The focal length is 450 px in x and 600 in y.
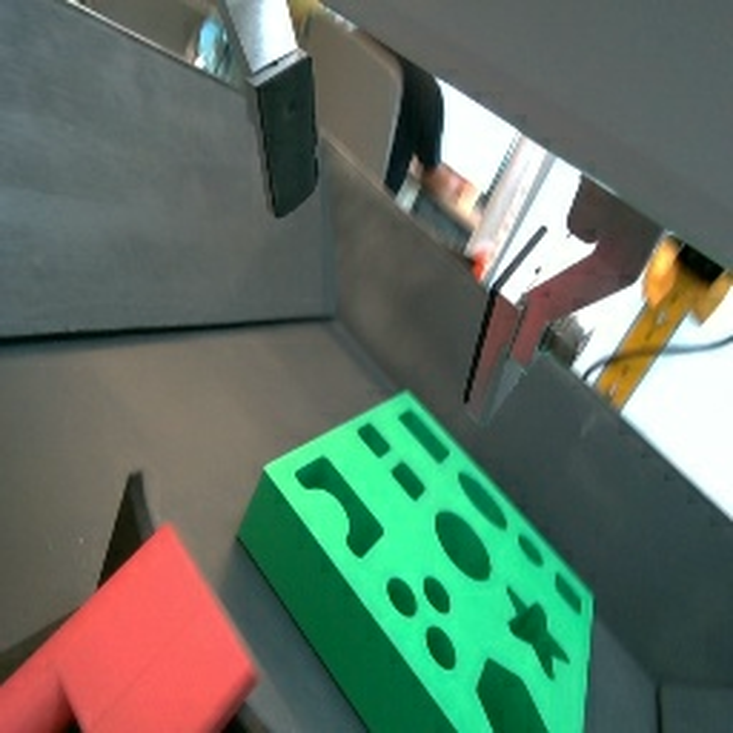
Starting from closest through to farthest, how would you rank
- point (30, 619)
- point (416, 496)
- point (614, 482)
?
point (30, 619) → point (416, 496) → point (614, 482)

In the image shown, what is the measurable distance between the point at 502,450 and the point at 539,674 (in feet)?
0.843

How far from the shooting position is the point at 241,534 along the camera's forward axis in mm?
305

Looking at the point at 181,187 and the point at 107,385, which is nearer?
the point at 107,385

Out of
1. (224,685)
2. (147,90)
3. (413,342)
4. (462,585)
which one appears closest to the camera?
(224,685)

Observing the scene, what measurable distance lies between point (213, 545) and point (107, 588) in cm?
12.4

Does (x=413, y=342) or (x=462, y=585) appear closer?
(x=462, y=585)

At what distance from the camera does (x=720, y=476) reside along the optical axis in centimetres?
164.6

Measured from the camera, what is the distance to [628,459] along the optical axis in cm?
48.7

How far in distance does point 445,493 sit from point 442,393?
0.197 meters

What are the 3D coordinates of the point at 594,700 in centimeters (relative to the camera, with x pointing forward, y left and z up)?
(39.9, -21.3, -22.6)

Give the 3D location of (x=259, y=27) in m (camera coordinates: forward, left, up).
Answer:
(0.133, 0.030, 0.076)

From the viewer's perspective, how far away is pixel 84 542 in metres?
0.249

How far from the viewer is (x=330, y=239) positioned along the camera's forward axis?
643mm

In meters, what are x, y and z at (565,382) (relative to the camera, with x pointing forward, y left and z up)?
(0.516, -0.241, -0.014)

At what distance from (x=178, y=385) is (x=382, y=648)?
0.232 m

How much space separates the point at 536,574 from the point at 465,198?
1.782 metres

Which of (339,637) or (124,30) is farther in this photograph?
(124,30)

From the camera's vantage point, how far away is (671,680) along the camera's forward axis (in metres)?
0.458

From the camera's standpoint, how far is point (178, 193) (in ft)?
1.426

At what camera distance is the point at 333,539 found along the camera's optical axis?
28.1 cm

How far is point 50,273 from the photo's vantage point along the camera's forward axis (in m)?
0.329

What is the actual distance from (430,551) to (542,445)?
25.8 centimetres
